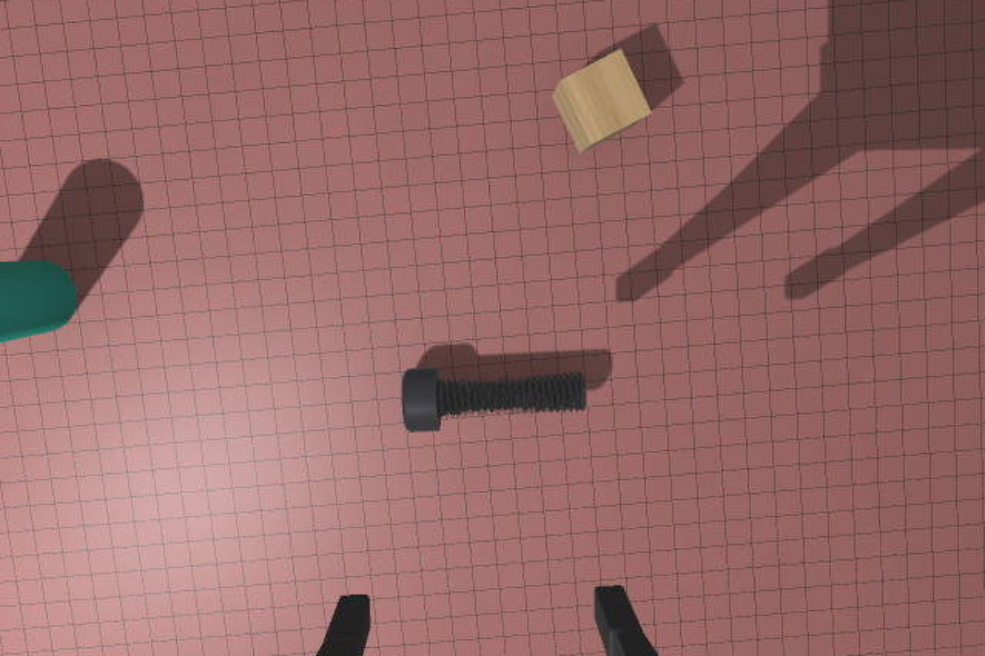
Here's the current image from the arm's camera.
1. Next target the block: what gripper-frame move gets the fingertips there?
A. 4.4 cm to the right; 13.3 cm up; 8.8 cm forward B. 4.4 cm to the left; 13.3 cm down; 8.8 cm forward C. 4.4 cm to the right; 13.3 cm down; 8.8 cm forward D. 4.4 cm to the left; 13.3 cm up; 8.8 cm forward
A
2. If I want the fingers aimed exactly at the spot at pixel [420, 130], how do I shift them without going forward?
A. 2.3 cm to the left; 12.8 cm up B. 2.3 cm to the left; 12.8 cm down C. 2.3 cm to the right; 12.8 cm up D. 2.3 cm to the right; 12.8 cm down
A
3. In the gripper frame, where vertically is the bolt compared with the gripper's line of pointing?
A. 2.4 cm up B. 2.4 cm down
A
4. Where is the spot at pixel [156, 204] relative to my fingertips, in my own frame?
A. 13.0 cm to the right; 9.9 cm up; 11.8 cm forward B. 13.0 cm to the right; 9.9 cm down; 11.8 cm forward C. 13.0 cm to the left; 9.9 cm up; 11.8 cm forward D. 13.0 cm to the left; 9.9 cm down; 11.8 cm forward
C
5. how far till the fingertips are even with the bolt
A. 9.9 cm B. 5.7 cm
A
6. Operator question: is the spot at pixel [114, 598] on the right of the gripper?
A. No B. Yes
A
